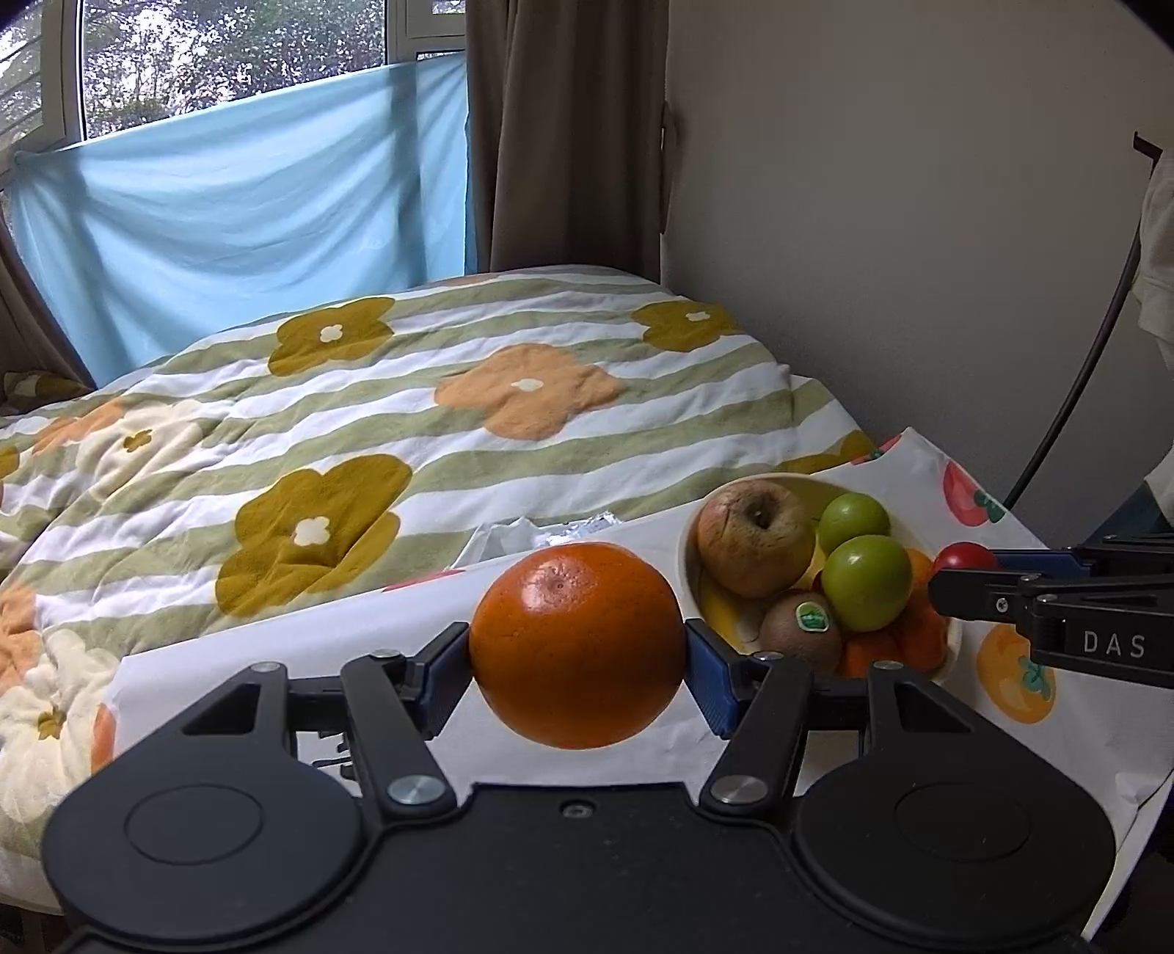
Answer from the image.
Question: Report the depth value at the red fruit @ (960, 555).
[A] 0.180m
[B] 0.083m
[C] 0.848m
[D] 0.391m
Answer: A

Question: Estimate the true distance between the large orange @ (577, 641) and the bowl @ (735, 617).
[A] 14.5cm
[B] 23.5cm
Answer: B

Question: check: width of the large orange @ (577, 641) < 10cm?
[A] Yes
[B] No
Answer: A

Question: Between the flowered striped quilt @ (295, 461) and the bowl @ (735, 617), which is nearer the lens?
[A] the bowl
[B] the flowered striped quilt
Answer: A

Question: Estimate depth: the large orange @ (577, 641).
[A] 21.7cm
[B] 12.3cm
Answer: B

